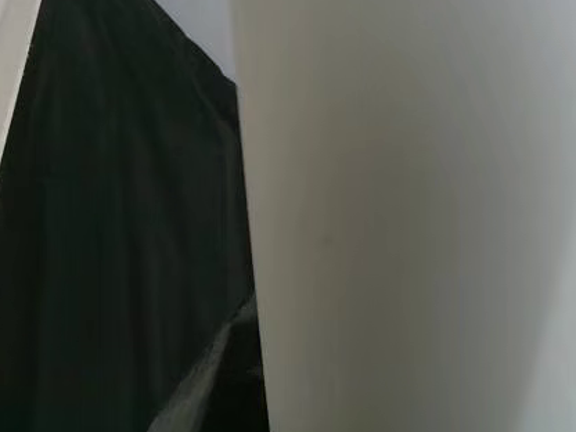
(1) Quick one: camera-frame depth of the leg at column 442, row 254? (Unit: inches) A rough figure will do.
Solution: Close to 2 inches.
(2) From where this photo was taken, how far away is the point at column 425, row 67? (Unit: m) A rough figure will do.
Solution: Close to 0.05 meters.
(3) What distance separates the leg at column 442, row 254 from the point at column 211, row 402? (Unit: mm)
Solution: About 30 millimeters.
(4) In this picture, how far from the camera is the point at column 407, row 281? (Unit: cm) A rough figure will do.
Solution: 5 centimeters.
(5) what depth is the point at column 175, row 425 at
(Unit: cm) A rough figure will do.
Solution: 6 centimeters from the camera.
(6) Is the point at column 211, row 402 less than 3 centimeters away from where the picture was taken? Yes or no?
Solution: no
